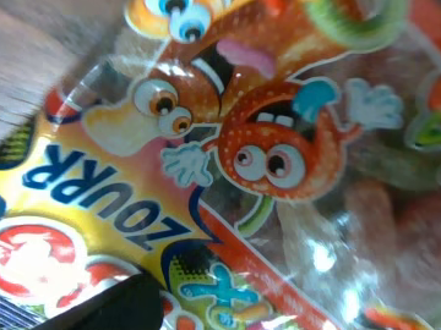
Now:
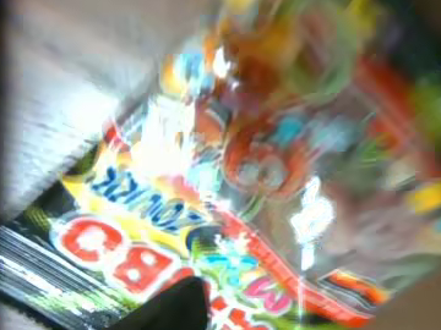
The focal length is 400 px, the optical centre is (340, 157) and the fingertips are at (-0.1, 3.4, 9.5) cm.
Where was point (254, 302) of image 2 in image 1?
out of view
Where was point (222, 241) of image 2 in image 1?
[211, 262]
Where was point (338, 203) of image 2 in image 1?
[380, 207]
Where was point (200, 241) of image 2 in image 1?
[181, 260]
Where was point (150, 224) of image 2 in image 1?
[112, 228]
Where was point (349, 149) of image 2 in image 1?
[398, 131]
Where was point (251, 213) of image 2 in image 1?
[255, 223]
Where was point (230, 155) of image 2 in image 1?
[229, 136]
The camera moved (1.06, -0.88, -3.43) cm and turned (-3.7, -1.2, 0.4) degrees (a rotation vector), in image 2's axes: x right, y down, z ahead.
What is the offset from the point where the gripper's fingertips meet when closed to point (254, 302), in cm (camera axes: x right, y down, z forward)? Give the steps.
Same point in image 1: out of view, so can't triangulate
Depth by eye ~ 13.3 cm
Right of the camera = (x - centre x) * depth / focal length = (254 - 340) * 13.3 / 400 = -2.9 cm
Down from the camera = (y - centre y) * depth / focal length = (302 - 157) * 13.3 / 400 = 4.8 cm
Offset = (right, down, depth) - fingertips = (-2.9, 4.8, 13.3) - (-0.1, 3.4, 9.5) = (-2.8, 1.4, 3.8) cm
Between the fingers? no
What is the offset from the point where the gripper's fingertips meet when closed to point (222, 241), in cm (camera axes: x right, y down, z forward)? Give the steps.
Same point in image 1: (211, 262)
Lens distortion: small
Without the rotation = (211, 262) rotated by (3.7, 1.2, -0.4) degrees = (223, 235)
Disparity in y = 235 - 241 = -6 px, too small to triangulate
Depth by eye ~ 12.4 cm
Right of the camera = (x - centre x) * depth / focal length = (222 - 340) * 12.4 / 400 = -3.7 cm
Down from the camera = (y - centre y) * depth / focal length = (241 - 157) * 12.4 / 400 = 2.6 cm
Offset = (right, down, depth) - fingertips = (-3.7, 2.6, 12.4) - (-0.1, 3.4, 9.5) = (-3.6, -0.8, 2.9) cm
Between the fingers? no
